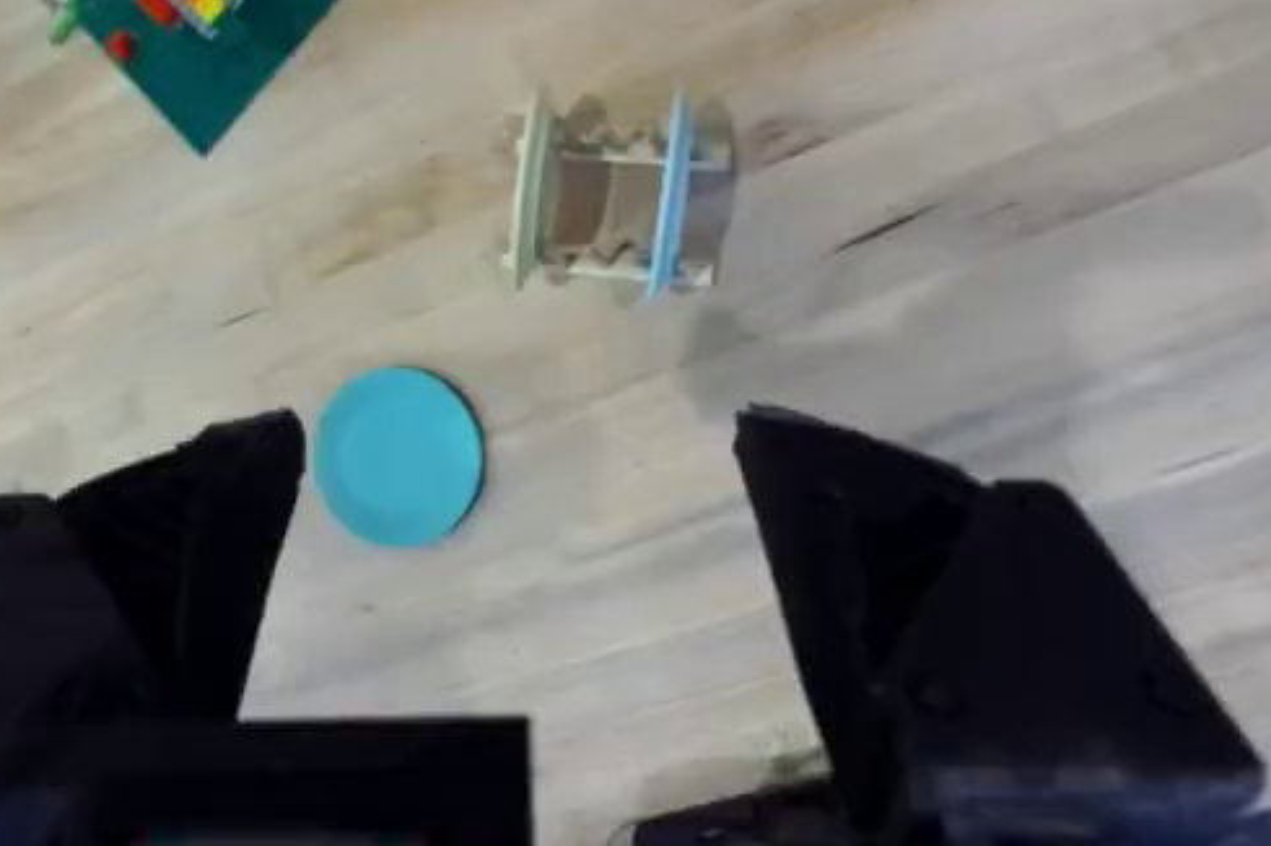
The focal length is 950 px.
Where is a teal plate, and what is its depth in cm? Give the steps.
Location: (395, 452)
Endpoints: (399, 369), (399, 546)
Size in pixels = 546 − 369 = 177 px
True size ≈ 11.2 cm
Depth = focal length × true size ÷ size in pixels = 950 × 11.2 ÷ 177 = 60.1 cm
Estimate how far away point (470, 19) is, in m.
0.598
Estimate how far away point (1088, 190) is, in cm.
50.3
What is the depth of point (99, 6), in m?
0.667
